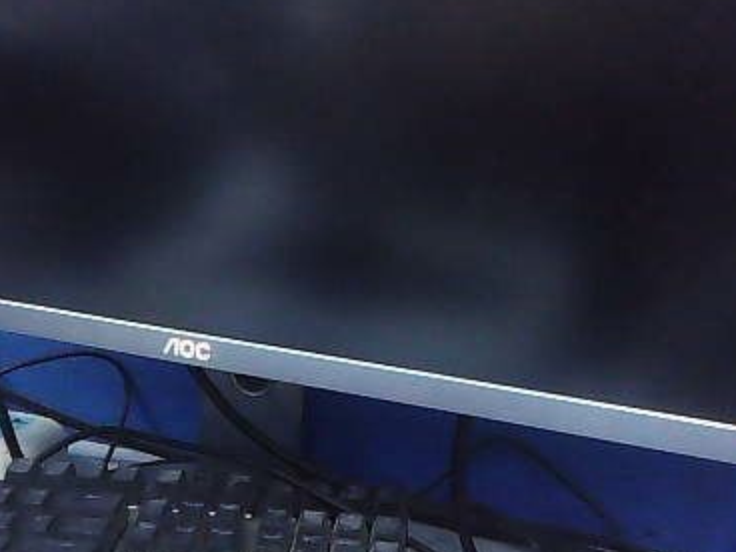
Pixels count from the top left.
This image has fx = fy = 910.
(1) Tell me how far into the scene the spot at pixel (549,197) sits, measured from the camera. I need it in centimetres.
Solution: 37.5 cm
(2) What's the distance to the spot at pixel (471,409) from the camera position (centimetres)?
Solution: 40.1 cm
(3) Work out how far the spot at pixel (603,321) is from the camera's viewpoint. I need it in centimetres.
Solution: 38.0 cm
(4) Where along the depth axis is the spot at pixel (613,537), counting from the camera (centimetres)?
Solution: 54.7 cm
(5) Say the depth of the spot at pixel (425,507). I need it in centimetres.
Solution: 55.4 cm
